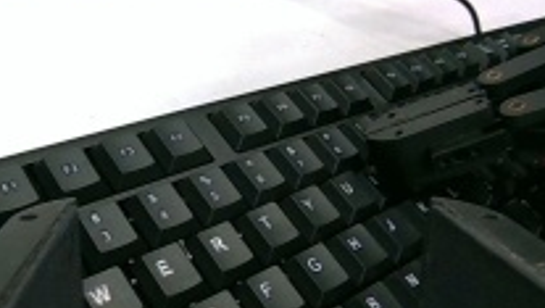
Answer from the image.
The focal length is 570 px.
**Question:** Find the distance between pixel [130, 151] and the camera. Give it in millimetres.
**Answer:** 174mm or so.

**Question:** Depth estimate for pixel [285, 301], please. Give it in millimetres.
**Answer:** Depth: 158mm.

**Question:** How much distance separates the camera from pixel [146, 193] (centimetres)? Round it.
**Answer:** I'd estimate 17cm.

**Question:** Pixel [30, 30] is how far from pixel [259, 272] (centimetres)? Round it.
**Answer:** Best guess: 15cm.

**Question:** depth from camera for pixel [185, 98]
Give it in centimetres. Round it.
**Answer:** I'd say 24cm.

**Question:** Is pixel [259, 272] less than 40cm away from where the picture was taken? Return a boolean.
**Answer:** True

